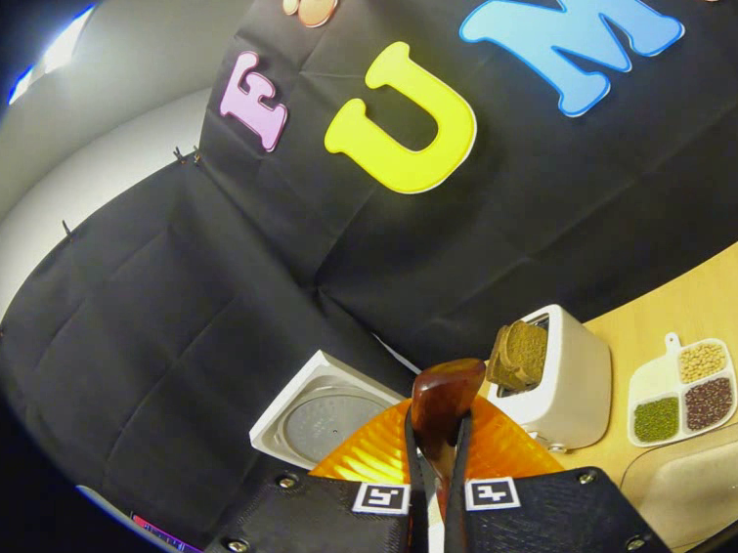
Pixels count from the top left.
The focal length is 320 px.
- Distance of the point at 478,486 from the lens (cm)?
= 6.4
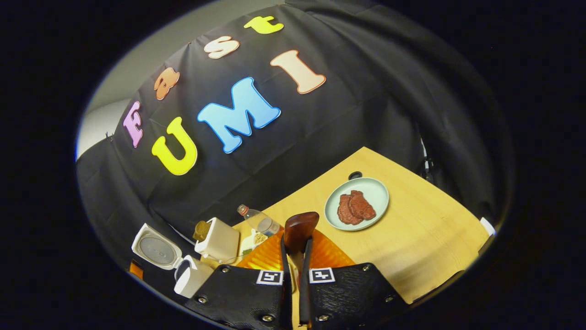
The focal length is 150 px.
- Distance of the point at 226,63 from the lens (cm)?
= 54.3
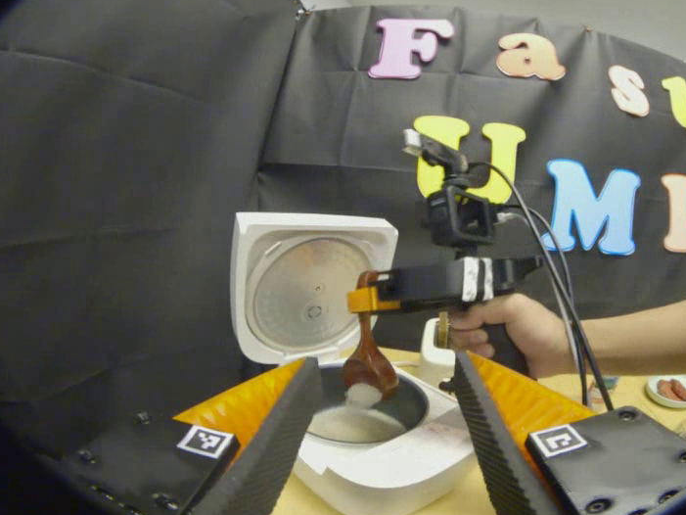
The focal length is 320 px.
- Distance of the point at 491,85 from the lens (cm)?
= 80.3
